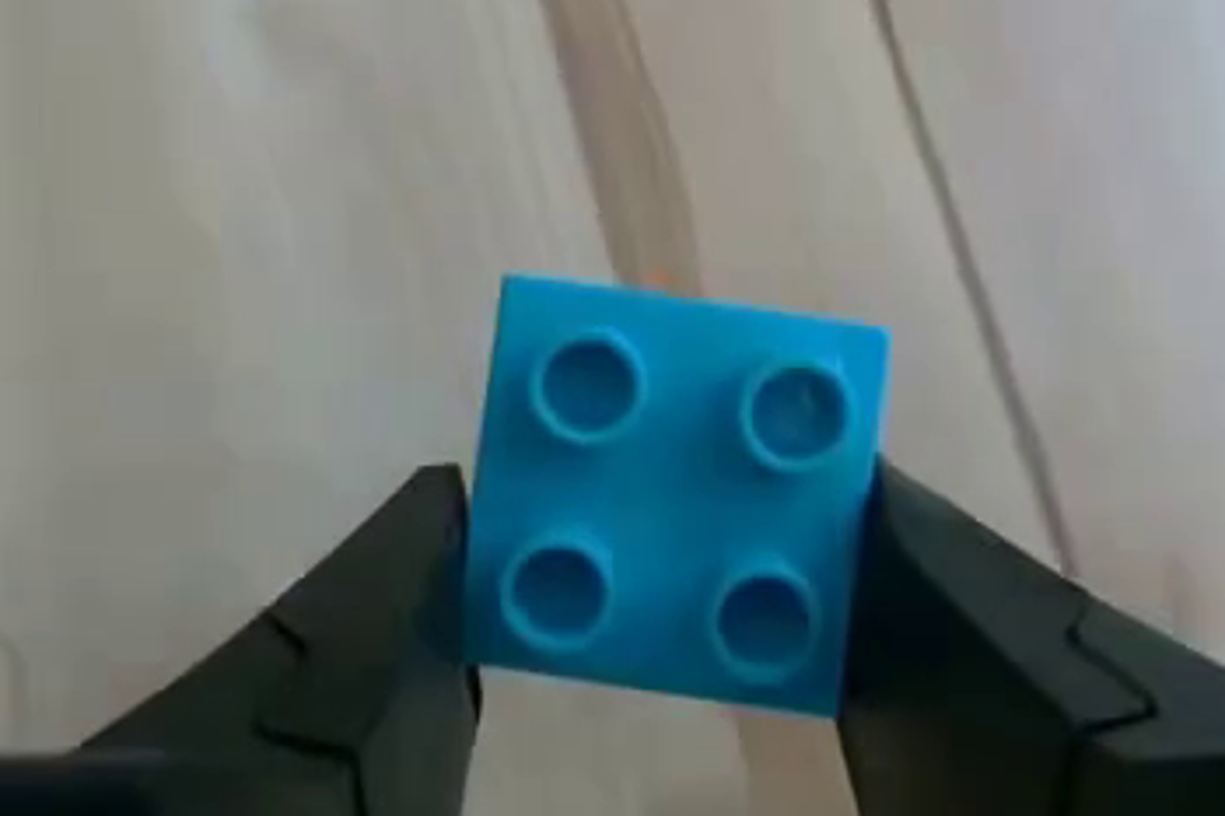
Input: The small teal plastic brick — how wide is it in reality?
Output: 3.1 cm
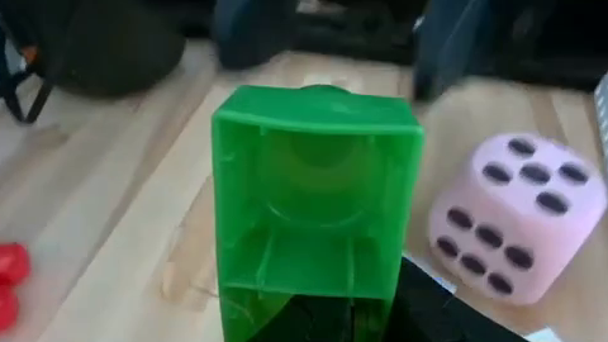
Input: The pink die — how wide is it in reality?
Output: 7.3 cm
